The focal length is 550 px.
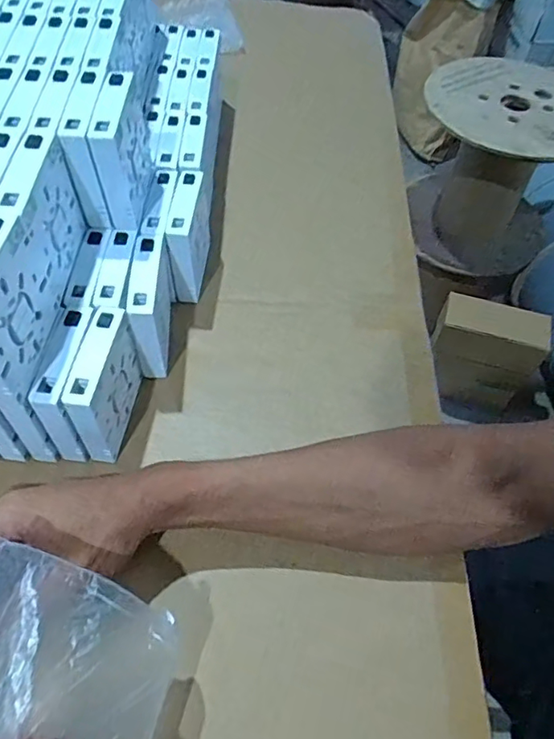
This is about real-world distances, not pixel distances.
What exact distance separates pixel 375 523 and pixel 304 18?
2.650 feet

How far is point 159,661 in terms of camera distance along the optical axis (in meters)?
0.293

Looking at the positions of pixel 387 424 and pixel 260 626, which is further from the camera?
pixel 387 424

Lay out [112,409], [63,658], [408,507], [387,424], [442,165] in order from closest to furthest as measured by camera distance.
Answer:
[63,658] → [408,507] → [112,409] → [387,424] → [442,165]

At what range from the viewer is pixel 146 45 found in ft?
1.916

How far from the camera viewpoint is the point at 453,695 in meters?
0.349

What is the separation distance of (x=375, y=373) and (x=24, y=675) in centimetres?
34.0

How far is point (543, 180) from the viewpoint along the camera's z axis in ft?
4.286

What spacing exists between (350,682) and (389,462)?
14.1cm

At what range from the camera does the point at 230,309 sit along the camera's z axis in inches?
20.91

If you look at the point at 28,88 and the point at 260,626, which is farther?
the point at 28,88

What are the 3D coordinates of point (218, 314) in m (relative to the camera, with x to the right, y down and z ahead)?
(-0.055, -0.052, 0.524)

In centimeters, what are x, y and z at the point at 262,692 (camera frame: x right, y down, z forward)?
(-0.9, 20.1, 34.3)

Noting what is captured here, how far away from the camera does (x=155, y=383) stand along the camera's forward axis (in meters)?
0.476

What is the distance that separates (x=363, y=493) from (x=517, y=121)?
3.080 ft

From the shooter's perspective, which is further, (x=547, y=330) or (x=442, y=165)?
(x=442, y=165)

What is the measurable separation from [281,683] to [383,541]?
10.9cm

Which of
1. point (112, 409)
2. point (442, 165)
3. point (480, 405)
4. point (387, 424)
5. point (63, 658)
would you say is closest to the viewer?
point (63, 658)

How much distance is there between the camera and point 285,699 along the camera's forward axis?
0.343m

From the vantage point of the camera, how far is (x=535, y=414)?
52.36 inches

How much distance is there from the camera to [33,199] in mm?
359

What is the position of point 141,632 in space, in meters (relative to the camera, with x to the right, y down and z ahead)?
(-0.073, 0.142, 0.298)

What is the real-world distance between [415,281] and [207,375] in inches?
9.22
